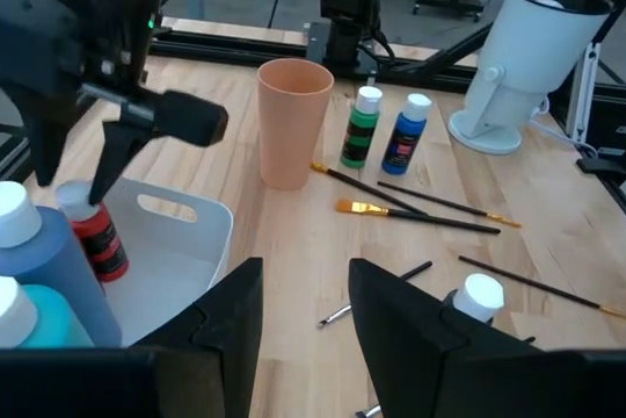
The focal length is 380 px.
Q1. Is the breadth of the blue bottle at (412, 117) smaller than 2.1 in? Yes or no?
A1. yes

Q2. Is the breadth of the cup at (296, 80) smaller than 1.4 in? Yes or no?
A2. no

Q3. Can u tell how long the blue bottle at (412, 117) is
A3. about 3.9 in

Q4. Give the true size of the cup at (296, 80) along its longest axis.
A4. about 5.7 in

